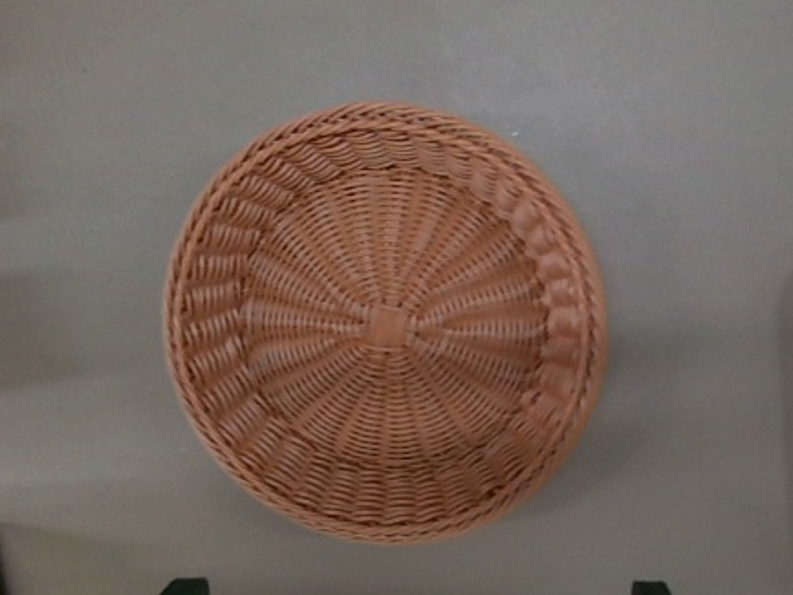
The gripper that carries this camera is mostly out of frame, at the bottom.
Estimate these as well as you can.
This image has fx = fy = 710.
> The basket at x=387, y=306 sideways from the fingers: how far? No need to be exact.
left: 5 centimetres
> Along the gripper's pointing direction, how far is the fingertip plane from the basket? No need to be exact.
approximately 35 centimetres
